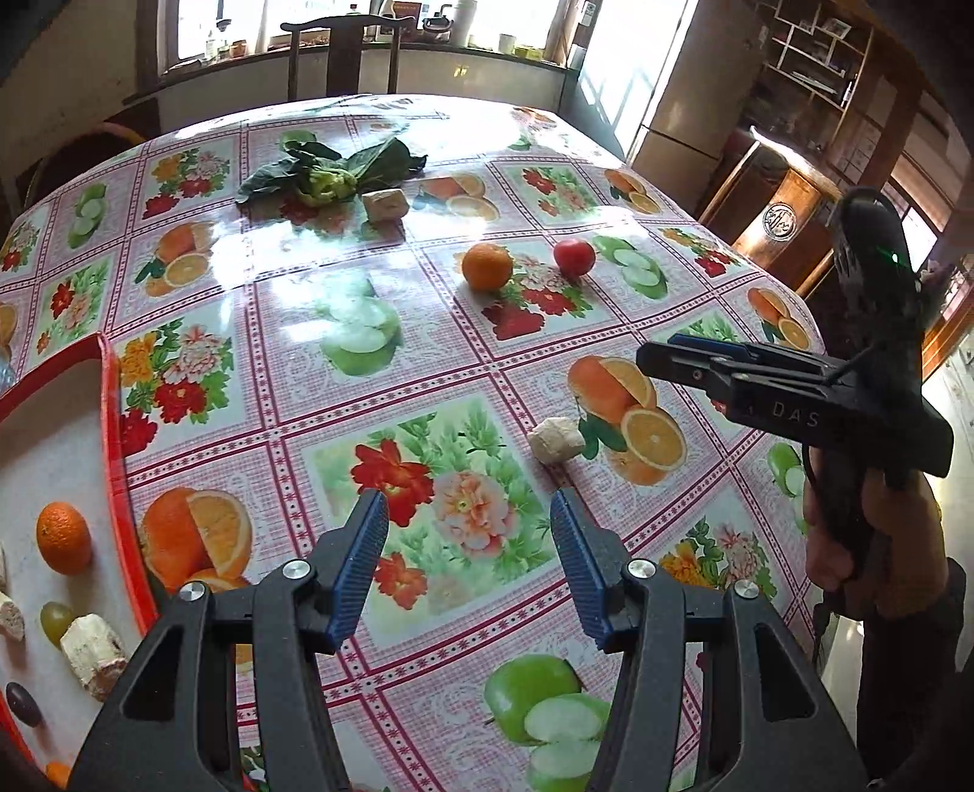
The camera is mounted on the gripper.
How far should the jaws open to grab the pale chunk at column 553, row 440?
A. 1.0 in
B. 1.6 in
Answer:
A
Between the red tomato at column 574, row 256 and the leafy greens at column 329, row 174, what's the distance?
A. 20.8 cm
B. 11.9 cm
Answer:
A
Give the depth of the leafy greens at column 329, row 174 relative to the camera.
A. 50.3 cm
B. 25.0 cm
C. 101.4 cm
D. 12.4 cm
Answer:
B
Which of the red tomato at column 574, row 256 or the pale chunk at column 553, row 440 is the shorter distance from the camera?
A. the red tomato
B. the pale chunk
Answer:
B
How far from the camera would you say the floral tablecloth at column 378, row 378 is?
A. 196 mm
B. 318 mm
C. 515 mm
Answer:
A
